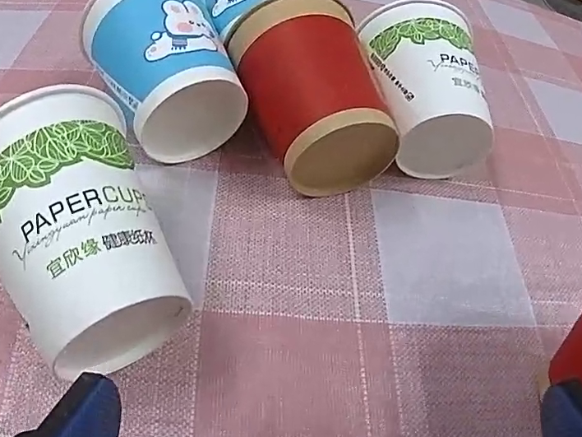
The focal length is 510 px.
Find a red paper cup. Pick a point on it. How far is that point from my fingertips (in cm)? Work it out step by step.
Where the fingertips would meet: at (328, 364), depth ≈ 13.1 cm
Red paper cup: at (303, 70), depth ≈ 22.2 cm
Forward = object depth − fingertip depth = 22.2 − 13.1 = 9.1 cm
Right of the fingertips ≈ -1.2 cm
Down from the fingertips ≈ -10.8 cm
Straight-line distance = √(forward² + right² + down²) = √(9.1² + (-1.2)² + (-10.8)²) = 14.2 cm
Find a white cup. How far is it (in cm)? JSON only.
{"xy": [48, 181], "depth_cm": 14.2}
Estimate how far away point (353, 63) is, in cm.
22.8
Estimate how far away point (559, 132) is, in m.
0.345
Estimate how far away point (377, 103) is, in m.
0.222
